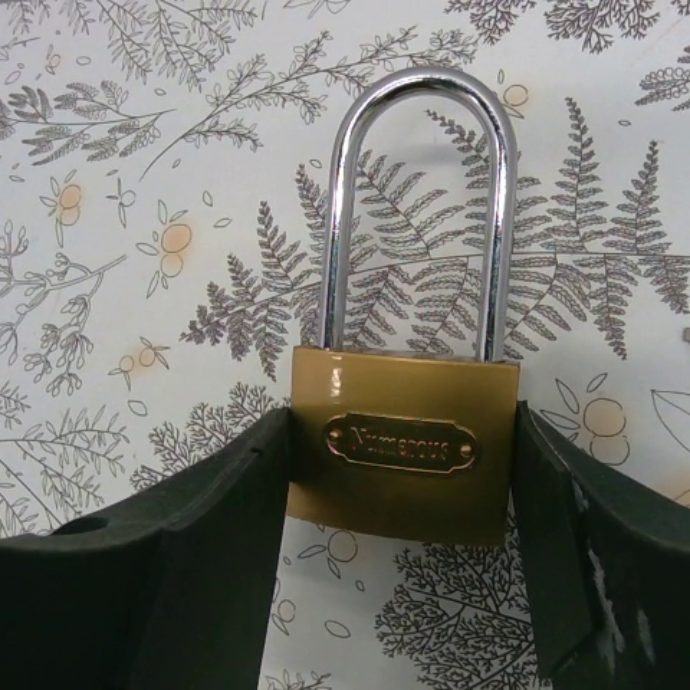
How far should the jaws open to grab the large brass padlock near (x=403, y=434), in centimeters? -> 4.9
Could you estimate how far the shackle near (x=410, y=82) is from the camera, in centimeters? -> 14.5
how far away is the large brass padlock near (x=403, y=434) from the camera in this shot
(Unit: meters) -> 0.135
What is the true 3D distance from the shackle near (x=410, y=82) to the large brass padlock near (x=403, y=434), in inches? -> 3.5
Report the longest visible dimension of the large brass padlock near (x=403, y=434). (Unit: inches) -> 4.7
